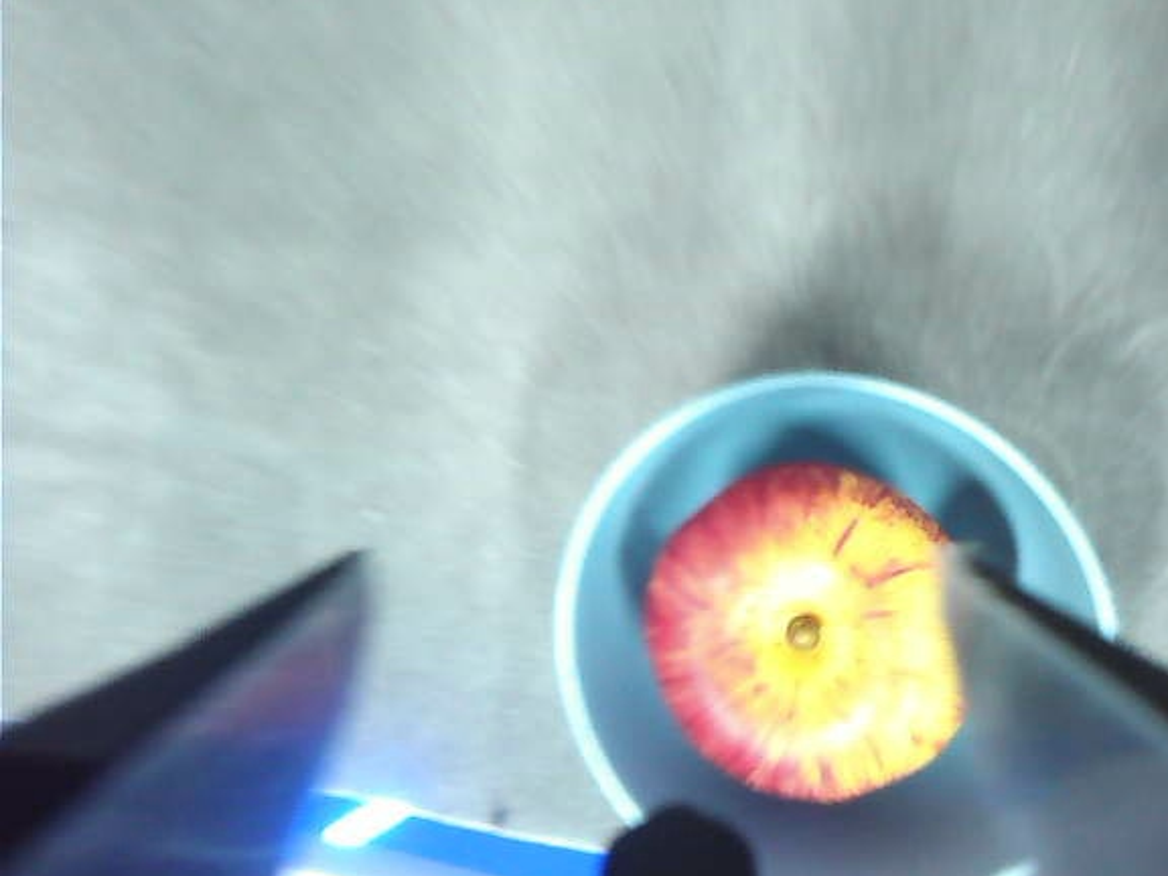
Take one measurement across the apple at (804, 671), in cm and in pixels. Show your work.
True size ≈ 7.0 cm
Endpoints: (783, 466), (817, 799)
Size in pixels = √((817 - 783)² + (799 - 466)²) = 335 px
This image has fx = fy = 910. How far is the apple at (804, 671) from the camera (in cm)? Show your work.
Distance = focal length · true size / size in pixels = 910 · 7.0 / 335 = 19.0 cm
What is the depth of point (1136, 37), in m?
0.226
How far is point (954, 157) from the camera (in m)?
0.240
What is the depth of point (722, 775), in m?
0.230
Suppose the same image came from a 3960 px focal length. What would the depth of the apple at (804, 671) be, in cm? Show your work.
Distance = focal length · true size / size in pixels = 3960 · 7.0 / 335 = 82.7 cm
